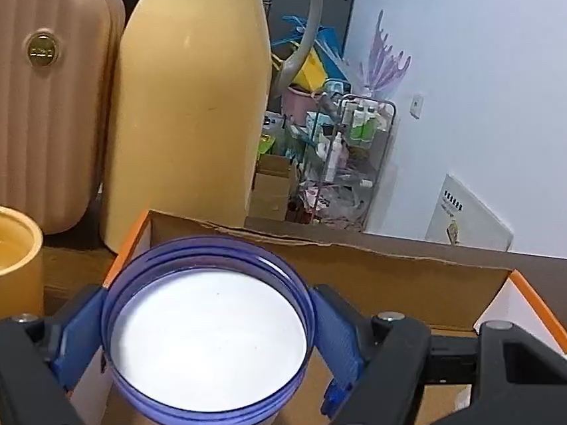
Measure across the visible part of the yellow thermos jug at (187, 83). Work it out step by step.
Real span ≈ 13.5 cm
Opposite edges: (116, 66), (266, 102)
Span in pixels = √((266 − 116)² + (102 − 66)²) = 154 px
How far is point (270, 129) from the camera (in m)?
2.83
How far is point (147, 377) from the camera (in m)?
0.13
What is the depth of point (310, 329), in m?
0.14
